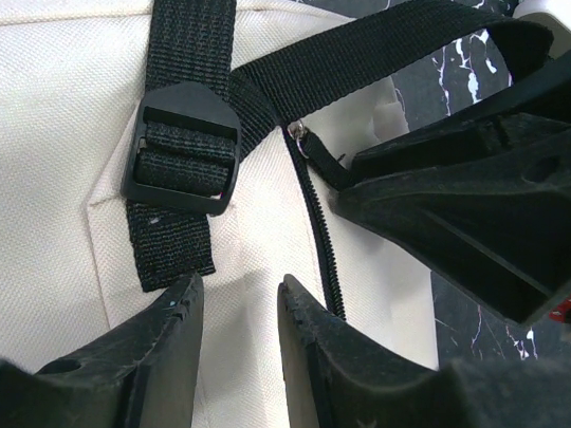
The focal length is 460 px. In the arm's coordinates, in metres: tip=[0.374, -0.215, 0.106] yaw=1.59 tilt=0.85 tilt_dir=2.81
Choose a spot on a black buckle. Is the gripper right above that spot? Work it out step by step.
Black buckle: at (182, 105)
Spot straight below the gripper: (231, 279)
Offset right in the picture ≈ -0.020 m
Offset up in the picture ≈ 0.054 m
Picture right, in the arm's axes = (cos(yaw), sin(yaw)) = (cos(1.59), sin(1.59)) = (-0.019, 1.000)
Picture up, in the arm's axes = (-sin(yaw), cos(yaw)) = (-1.000, -0.019)
Move = offset right × picture right + offset up × picture up = -0.020 × (-0.019, 1.000) + 0.054 × (-1.000, -0.019) = (-0.054, -0.021) m
Goal = tip + move = (0.374, -0.215) + (-0.054, -0.021) = (0.320, -0.236) m
Distance to move = √((-0.054)² + (-0.021)²) = 0.058 m
Lined up (within 0.02 m)? 0.058 ≥ 0.02, so no
